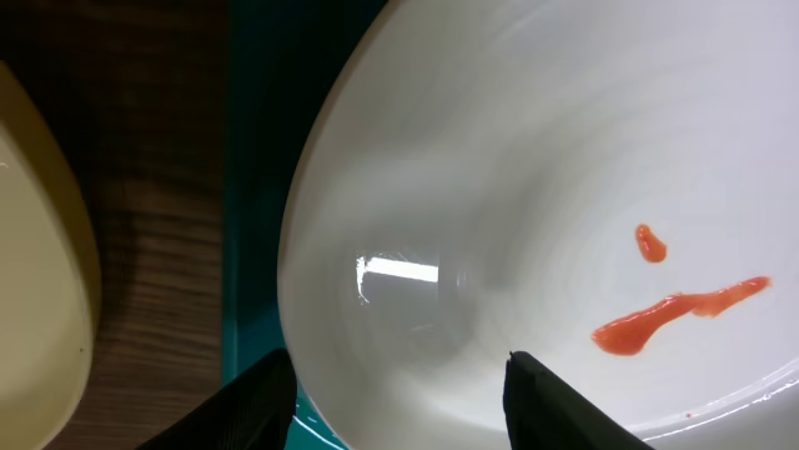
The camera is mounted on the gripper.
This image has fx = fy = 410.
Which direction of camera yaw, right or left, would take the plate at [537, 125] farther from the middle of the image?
Left.
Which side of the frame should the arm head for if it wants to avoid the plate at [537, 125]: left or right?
Left.
